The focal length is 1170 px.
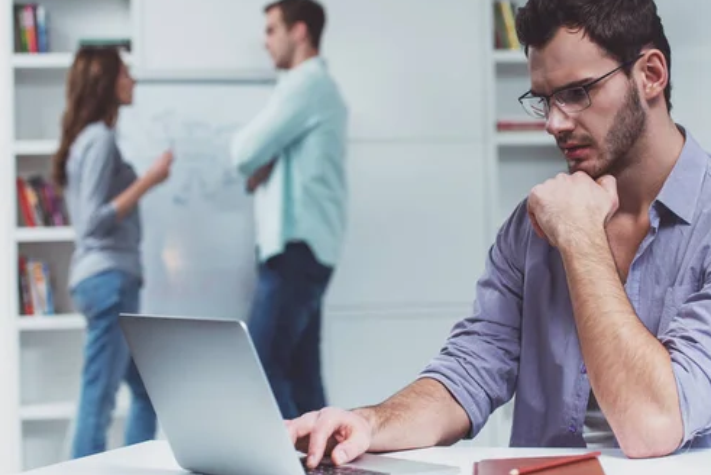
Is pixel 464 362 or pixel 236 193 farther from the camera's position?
pixel 236 193

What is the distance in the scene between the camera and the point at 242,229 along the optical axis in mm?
4254

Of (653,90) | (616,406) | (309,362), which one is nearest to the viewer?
(616,406)

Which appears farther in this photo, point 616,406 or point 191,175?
point 191,175

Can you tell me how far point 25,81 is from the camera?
4.61 metres

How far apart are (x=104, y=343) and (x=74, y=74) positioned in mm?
1005

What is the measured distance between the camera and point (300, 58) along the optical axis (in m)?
4.27

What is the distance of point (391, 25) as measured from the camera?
4508mm

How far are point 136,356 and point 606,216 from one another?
67 cm

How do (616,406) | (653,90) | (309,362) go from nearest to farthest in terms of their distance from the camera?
(616,406)
(653,90)
(309,362)

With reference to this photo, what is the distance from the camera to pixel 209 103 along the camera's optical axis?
14.1 ft

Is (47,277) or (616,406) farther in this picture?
(47,277)

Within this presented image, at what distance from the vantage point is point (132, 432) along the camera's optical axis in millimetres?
4172

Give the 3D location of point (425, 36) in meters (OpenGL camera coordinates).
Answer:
(0.27, 0.77, -4.51)

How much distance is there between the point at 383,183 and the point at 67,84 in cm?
124

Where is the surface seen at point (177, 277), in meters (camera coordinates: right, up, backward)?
(-0.64, -0.14, -4.25)

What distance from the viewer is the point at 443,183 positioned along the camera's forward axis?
4.51m

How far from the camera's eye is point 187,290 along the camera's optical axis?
4243 mm

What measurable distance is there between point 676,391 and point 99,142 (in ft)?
10.5

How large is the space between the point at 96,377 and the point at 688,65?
230 cm

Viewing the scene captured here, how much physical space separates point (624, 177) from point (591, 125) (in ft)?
0.37

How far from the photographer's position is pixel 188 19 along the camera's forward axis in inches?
177

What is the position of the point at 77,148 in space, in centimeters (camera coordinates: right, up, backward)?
(-100, 32, -426)
